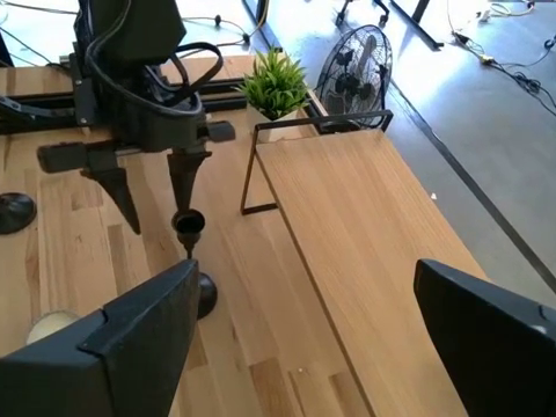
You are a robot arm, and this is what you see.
Question: Find the depth of the point at (416, 85).
Options: 2580 millimetres | 6616 millimetres | 1612 millimetres | 4132 millimetres
Answer: 2580 millimetres

Question: Find the depth of the point at (428, 377).
Options: 492 millimetres | 341 millimetres
Answer: 341 millimetres

Question: Find the depth of the point at (65, 59).
Options: 1302 millimetres | 2298 millimetres | 738 millimetres
Answer: 738 millimetres

Question: Find the depth of the point at (522, 59).
Options: 1458 millimetres | 693 millimetres | 3067 millimetres
Answer: 3067 millimetres

